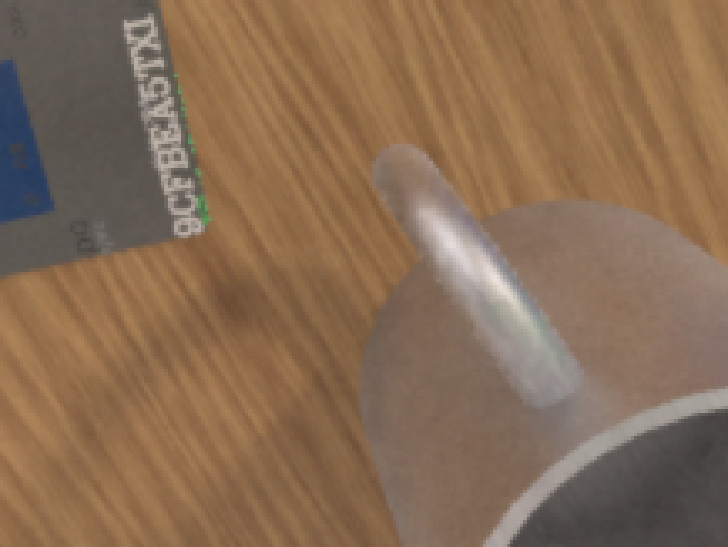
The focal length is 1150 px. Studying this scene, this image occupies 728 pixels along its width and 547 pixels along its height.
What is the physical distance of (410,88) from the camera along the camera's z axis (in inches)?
9.35

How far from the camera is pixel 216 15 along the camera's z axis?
0.743 feet

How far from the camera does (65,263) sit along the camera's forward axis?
0.782ft

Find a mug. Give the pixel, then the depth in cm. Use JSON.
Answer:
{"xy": [679, 528], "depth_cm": 26.4}

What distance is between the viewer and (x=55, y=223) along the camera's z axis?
0.234 meters

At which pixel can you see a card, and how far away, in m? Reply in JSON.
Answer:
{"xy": [31, 41], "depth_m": 0.222}

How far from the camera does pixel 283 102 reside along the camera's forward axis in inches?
9.23
